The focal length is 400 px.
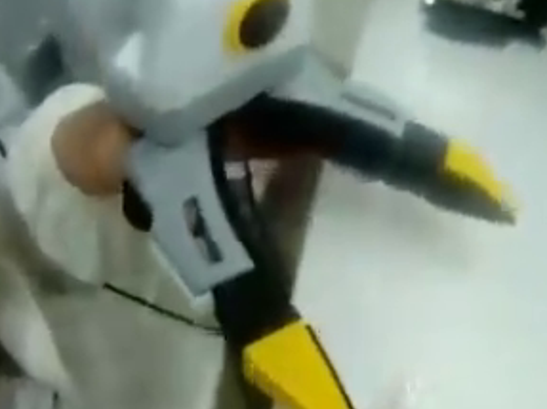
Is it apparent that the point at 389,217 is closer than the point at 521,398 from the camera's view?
No

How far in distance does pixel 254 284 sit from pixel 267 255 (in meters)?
0.01

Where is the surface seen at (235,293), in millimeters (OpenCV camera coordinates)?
(-12, 28, 126)

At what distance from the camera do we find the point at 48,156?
0.19 metres

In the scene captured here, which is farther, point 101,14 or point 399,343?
point 399,343

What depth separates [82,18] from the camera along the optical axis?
0.429 feet

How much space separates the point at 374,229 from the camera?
0.680 feet

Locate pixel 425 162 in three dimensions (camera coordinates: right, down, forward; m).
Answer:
(0.067, -0.020, 0.172)

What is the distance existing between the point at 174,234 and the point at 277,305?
0.04 meters

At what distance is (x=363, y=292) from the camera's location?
0.593 ft

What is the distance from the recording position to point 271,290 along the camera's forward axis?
128 millimetres

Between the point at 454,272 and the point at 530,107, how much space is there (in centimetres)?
22.7

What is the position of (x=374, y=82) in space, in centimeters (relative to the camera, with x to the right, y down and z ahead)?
(7.7, -10.2, 31.5)

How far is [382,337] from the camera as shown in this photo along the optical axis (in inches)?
6.47

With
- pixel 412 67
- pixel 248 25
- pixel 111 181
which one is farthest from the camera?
pixel 412 67

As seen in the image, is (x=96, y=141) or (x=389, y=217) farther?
(x=389, y=217)

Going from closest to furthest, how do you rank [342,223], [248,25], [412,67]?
[248,25]
[342,223]
[412,67]

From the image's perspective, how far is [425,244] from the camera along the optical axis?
20.0 cm

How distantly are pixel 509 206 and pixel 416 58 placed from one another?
23.5cm

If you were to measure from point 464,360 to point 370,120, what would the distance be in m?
0.12

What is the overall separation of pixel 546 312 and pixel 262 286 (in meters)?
0.15

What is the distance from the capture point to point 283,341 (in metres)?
0.12

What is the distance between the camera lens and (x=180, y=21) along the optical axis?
0.11 m
